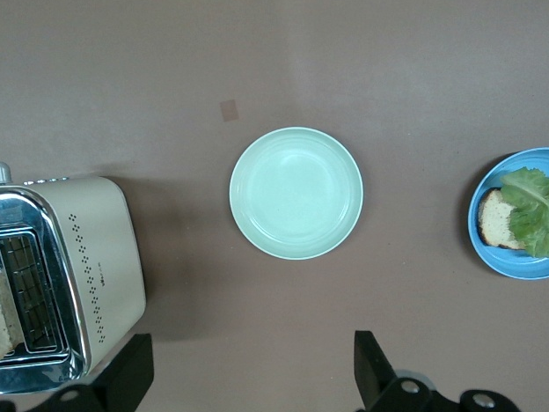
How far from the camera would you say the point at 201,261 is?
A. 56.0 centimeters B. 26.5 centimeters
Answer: A. 56.0 centimeters
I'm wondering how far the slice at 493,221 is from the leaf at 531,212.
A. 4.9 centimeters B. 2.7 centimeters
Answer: A. 4.9 centimeters
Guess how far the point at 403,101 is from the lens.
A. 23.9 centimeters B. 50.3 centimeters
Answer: B. 50.3 centimeters
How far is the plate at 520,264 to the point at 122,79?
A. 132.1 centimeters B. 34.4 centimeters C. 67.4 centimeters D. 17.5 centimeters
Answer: C. 67.4 centimeters
